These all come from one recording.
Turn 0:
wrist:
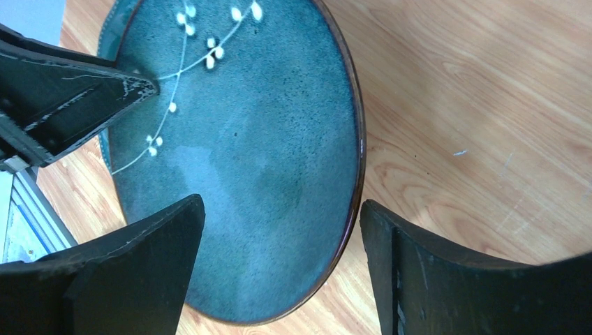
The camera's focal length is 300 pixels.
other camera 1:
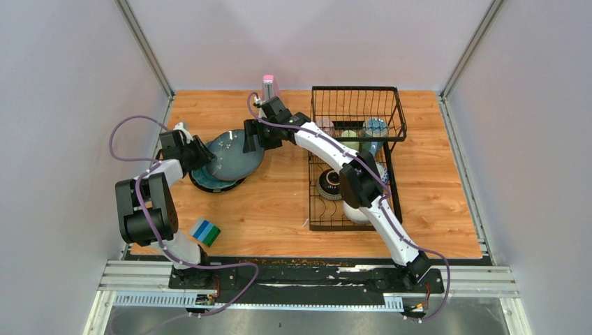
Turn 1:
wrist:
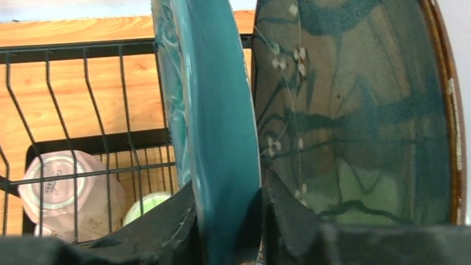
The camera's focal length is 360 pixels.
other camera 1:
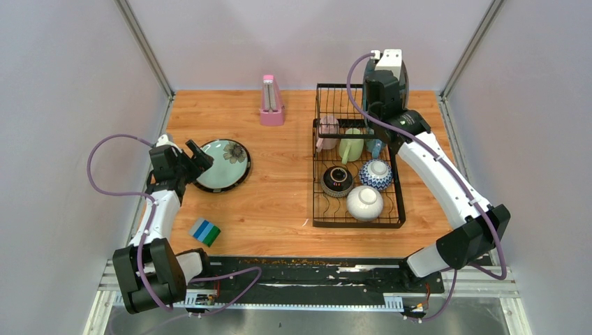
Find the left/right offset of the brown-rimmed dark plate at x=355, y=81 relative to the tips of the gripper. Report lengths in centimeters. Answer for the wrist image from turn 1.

4.5 cm to the right

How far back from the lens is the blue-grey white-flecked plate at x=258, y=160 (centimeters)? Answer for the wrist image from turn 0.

17.6 cm

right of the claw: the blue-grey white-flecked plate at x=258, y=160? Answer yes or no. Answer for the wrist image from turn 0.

no

